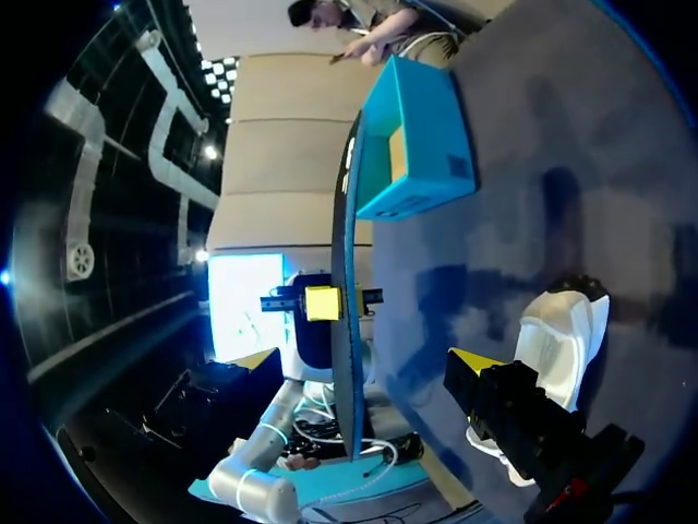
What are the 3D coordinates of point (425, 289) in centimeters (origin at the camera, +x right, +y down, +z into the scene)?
(14.9, 5.2, 54.6)

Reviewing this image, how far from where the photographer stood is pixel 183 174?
359.9 cm

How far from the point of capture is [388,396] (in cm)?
80.1

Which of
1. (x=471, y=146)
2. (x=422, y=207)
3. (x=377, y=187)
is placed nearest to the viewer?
(x=471, y=146)

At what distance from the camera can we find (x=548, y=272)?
0.761ft

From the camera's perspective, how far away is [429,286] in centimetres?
53.4

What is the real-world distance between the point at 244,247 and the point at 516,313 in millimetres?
1868

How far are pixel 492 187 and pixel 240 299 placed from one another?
179.9 cm

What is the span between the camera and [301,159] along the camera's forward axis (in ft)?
6.709

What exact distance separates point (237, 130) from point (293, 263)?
157.0 centimetres

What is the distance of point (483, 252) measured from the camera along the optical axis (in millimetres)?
355

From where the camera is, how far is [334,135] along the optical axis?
2.084 m

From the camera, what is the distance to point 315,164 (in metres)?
2.093

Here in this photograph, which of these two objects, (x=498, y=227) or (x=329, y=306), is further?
(x=498, y=227)

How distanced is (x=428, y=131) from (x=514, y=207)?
18.6cm

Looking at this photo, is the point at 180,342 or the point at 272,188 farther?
the point at 180,342

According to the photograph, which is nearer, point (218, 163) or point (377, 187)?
point (377, 187)

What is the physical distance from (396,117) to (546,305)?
61.4 centimetres

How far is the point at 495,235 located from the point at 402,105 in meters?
0.264

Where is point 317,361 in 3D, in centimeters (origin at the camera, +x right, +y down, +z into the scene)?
(-5.5, 11.0, 25.1)

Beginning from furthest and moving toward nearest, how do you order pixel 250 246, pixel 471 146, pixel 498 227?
pixel 250 246, pixel 471 146, pixel 498 227

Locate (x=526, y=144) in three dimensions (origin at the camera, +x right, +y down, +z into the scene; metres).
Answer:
(0.234, -0.180, 0.236)

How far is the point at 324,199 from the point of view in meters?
2.129
